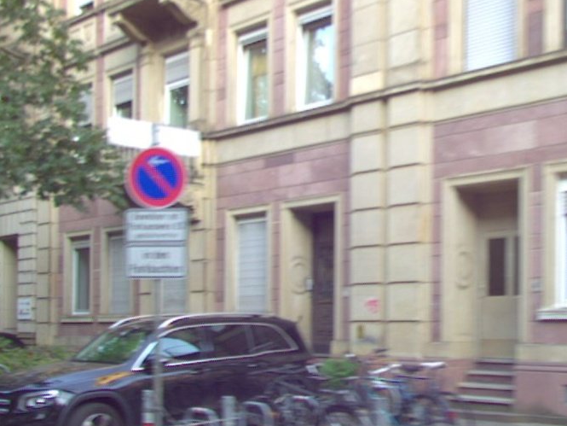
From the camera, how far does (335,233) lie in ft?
51.7

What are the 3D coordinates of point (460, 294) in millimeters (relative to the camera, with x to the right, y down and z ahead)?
(2778, 1221, 13074)

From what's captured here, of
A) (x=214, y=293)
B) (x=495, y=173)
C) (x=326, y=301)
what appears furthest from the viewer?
(x=214, y=293)

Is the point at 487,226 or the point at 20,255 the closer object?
the point at 487,226

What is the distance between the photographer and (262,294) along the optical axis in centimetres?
1620

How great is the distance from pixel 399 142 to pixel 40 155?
17.9 feet

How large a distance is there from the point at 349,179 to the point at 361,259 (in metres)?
1.46

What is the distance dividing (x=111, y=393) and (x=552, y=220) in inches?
251

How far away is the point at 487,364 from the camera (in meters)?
13.0

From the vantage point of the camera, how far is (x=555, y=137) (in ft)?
38.9

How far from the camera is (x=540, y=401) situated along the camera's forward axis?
37.5 feet

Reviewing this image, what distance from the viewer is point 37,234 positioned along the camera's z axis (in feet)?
72.7

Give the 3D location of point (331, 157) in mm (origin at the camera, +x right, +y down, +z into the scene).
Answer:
(866, -922, 15006)

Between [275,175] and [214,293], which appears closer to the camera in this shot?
[275,175]

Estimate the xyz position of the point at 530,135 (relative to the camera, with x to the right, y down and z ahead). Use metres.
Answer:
(3.57, -1.09, 12.15)

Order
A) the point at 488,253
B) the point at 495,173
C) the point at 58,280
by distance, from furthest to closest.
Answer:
the point at 58,280 > the point at 488,253 > the point at 495,173

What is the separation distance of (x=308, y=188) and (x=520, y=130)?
4.33 metres

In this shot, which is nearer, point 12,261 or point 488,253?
point 488,253

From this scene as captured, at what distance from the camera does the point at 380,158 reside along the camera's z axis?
46.1 feet

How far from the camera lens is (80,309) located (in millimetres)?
21451

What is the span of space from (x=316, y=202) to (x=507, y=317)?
4.05 m

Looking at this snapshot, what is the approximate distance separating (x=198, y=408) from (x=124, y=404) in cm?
190

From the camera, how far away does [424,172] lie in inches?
527
